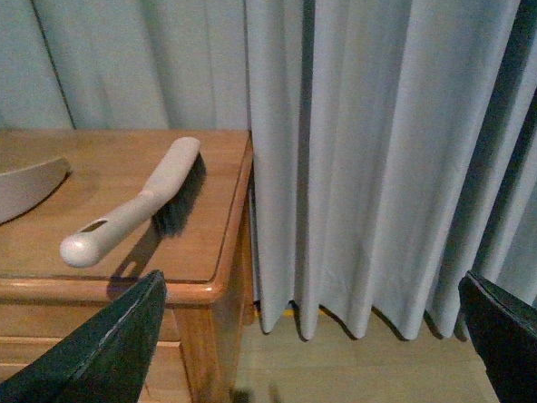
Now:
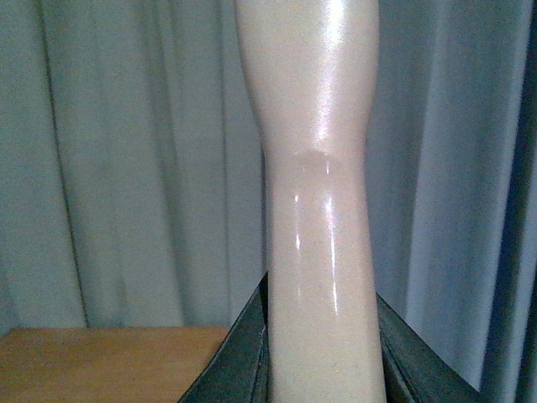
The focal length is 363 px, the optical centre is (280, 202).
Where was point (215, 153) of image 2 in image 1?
out of view
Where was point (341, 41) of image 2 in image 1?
out of view
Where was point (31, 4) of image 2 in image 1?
out of view
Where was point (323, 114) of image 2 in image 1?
out of view
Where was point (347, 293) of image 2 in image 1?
moved
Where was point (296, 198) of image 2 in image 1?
out of view
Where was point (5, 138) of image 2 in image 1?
out of view
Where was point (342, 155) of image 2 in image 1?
out of view
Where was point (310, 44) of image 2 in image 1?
out of view
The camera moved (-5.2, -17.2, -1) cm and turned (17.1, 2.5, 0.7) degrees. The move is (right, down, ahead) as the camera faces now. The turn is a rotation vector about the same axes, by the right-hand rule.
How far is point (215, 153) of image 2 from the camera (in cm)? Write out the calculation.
Match in image 1: out of view, so can't triangulate
Depth ~ 60.2 cm
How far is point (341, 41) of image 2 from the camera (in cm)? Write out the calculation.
Match in image 1: out of view, so can't triangulate
Depth ~ 8.8 cm
